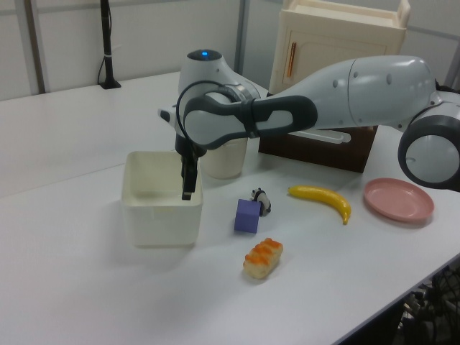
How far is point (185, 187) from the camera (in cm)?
98.6
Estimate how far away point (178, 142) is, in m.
0.964
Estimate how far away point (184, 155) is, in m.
0.972
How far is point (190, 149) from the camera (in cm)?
96.0
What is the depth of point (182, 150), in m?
0.967
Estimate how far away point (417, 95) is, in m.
0.632
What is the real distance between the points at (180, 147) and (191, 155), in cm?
3.1
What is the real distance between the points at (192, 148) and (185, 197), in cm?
12.9
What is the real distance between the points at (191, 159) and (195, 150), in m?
0.026
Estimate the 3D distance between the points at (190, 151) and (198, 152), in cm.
1.7
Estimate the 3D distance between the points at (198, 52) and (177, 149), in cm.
22.5
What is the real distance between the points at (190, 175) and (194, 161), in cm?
3.5
